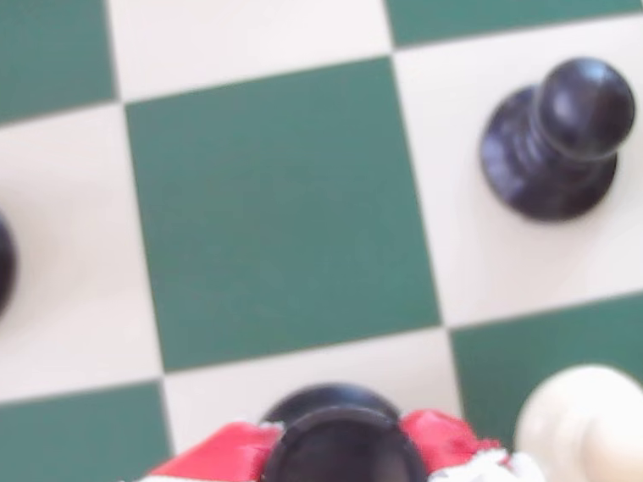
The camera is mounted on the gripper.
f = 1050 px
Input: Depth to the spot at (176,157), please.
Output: 141 mm
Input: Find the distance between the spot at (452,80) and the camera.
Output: 141 mm
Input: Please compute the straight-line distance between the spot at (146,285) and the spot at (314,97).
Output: 34 mm
